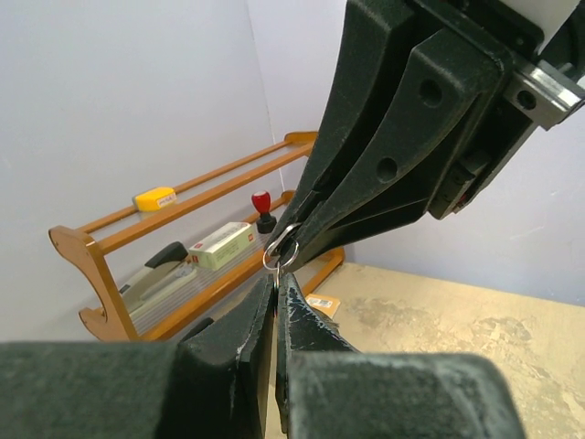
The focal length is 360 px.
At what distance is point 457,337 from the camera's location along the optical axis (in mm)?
565

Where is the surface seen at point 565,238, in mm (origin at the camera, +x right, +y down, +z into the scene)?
(450, 26, 589)

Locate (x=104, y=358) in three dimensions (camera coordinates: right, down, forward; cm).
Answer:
(-1.8, 1.3, 3.3)

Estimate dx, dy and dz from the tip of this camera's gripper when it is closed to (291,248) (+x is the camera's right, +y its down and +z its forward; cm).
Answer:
(0.5, -1.3, 1.8)

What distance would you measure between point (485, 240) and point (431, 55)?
660 millimetres

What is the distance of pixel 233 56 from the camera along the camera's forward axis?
75.2cm

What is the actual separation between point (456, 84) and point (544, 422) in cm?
49.7

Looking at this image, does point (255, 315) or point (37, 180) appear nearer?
point (255, 315)

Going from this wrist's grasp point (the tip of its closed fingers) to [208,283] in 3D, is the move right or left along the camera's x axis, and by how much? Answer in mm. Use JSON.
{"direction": "left", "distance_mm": 130}

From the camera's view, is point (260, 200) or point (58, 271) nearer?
point (58, 271)

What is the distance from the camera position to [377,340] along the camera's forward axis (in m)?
0.589

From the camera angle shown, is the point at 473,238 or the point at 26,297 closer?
the point at 26,297

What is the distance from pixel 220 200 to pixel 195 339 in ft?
2.234

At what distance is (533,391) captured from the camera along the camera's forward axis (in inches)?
18.00

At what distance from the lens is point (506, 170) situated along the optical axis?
0.598 m

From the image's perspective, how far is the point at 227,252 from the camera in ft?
1.959

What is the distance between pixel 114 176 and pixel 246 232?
0.783ft

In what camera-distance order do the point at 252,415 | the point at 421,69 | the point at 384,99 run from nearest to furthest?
the point at 252,415 < the point at 421,69 < the point at 384,99

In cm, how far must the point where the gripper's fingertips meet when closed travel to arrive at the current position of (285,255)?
2.2

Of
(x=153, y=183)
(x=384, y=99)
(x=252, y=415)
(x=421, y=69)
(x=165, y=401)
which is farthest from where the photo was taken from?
(x=153, y=183)

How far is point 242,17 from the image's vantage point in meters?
0.758

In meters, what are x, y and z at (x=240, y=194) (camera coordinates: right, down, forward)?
(-0.124, -0.062, 0.787)

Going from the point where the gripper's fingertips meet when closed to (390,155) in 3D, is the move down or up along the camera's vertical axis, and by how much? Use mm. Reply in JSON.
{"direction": "up", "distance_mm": 48}

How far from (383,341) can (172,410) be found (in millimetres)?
601

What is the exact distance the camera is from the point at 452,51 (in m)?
0.096

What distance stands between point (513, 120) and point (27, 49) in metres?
0.602

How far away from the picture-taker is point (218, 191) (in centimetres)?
50.6
